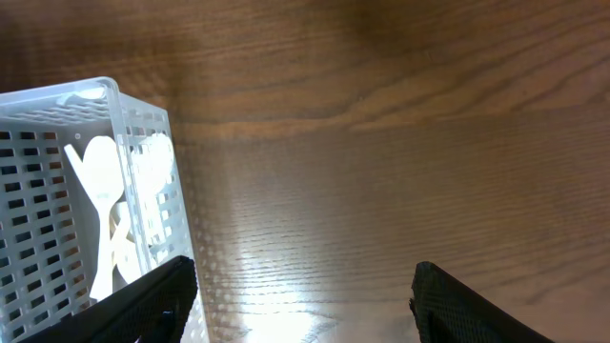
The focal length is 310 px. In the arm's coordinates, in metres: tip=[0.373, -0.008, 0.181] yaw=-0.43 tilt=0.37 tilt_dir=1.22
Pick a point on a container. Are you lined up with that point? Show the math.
Container: pixel (53, 115)
Going straight down, the gripper lands at: (309, 196)
Error right in the image ≈ -0.203 m
Error up in the image ≈ 0.070 m
Image right, in the arm's axes = (cos(yaw), sin(yaw)) = (cos(-0.43), sin(-0.43)) = (0.909, -0.417)
Image up, in the arm's axes = (-sin(yaw), cos(yaw)) = (0.417, 0.909)
Move = error right × image right + error up × image up = -0.203 × (0.909, -0.417) + 0.070 × (0.417, 0.909) = (-0.155, 0.148) m
Target = tip + move = (0.373, -0.008) + (-0.155, 0.148) = (0.218, 0.140) m
Length of the move = √((-0.155)² + 0.148²) = 0.214 m
Lined up (within 0.02 m)? 0.214 ≥ 0.02, so no
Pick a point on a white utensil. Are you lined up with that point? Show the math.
White utensil: pixel (98, 168)
Going straight down, the gripper lands at: (309, 196)
Error right in the image ≈ -0.186 m
Error up in the image ≈ 0.027 m
Image right, in the arm's axes = (cos(yaw), sin(yaw)) = (cos(-0.43), sin(-0.43)) = (0.909, -0.417)
Image up, in the arm's axes = (-sin(yaw), cos(yaw)) = (0.417, 0.909)
Move = error right × image right + error up × image up = -0.186 × (0.909, -0.417) + 0.027 × (0.417, 0.909) = (-0.158, 0.102) m
Target = tip + move = (0.373, -0.008) + (-0.158, 0.102) = (0.215, 0.094) m
Length of the move = √((-0.158)² + 0.102²) = 0.188 m
Lined up (within 0.02 m)? 0.188 ≥ 0.02, so no
